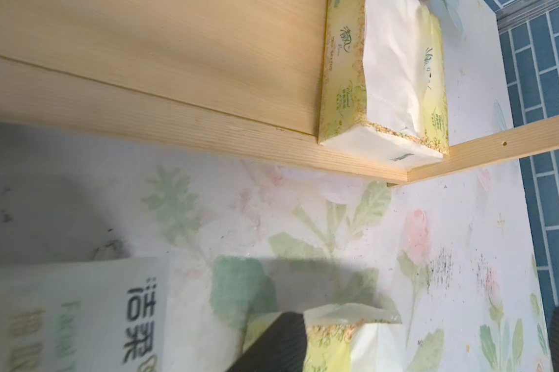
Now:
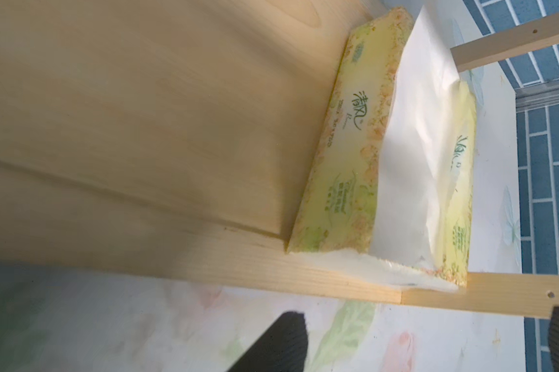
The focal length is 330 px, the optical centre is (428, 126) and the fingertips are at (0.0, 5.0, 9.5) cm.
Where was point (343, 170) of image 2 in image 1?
[343, 81]
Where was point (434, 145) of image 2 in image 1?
[408, 58]
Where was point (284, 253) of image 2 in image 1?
[317, 144]
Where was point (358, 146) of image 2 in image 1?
[349, 63]
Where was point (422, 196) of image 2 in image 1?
[402, 91]
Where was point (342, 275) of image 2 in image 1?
[360, 160]
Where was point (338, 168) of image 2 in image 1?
[339, 81]
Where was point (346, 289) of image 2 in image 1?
[364, 169]
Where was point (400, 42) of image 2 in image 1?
out of view
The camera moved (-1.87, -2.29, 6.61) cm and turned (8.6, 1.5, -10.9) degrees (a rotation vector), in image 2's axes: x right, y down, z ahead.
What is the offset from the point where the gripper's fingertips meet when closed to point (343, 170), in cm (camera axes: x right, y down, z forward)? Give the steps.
Match in image 1: (343, 81)
Lens distortion: small, but non-square pixels can throw off triangulation
Depth ≈ 14.7 cm
Right of the camera ≈ -3.7 cm
Down from the camera ≈ 1.8 cm
Offset = (right, down, depth) - fingertips = (-3.7, 1.8, 14.7) - (0.0, 5.0, 9.5) = (-3.7, -3.2, 5.2) cm
Would the fingertips close on that exact spot? no
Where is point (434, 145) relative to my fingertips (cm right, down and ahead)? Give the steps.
Match in image 1: (408, 58)
Lens distortion: small, but non-square pixels can throw off triangulation
Depth ≈ 16.7 cm
Right of the camera = (x - centre x) × depth / focal length = (434 - 428) × 16.7 / 330 = 0.3 cm
Down from the camera = (y - centre y) × depth / focal length = (145 - 126) × 16.7 / 330 = 1.0 cm
Offset = (right, down, depth) - fingertips = (0.3, 1.0, 16.7) - (0.0, 5.0, 9.5) = (0.3, -4.0, 7.2) cm
Would the fingertips close on that exact spot? no
